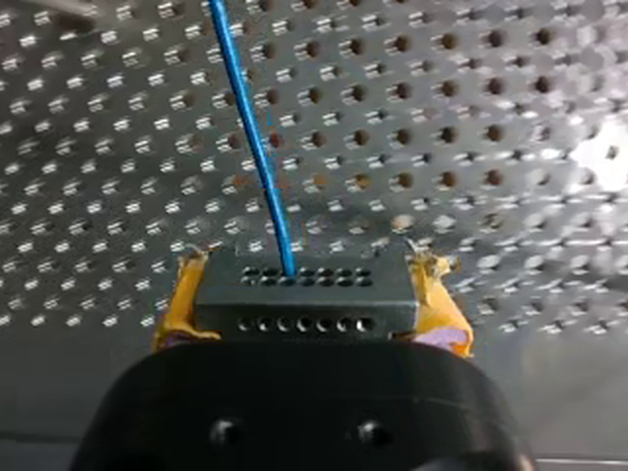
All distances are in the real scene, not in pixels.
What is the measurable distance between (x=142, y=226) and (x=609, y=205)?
21.9 cm

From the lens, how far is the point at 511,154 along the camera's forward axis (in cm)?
26.5

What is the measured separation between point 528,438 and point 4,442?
0.941 ft

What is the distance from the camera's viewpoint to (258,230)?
286 mm

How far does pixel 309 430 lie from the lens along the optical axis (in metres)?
0.072

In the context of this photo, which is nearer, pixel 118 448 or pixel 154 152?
pixel 118 448

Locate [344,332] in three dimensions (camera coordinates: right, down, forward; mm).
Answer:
(6, 19, 112)

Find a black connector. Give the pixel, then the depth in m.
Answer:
[303,285], 0.115 m

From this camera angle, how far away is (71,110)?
11.14 inches

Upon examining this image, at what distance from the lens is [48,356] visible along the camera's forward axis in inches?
12.49

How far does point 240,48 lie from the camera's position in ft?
0.875

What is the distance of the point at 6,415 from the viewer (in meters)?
0.329

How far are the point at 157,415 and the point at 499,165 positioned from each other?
224 mm

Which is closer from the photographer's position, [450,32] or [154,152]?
[450,32]

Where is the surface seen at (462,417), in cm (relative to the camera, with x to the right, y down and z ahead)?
(1.9, 2.3, 7.5)

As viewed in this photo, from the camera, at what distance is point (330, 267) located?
0.121 meters

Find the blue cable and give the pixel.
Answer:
[248,122]

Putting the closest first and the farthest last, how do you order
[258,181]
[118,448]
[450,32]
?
[118,448]
[450,32]
[258,181]

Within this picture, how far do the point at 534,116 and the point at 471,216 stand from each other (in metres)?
0.051
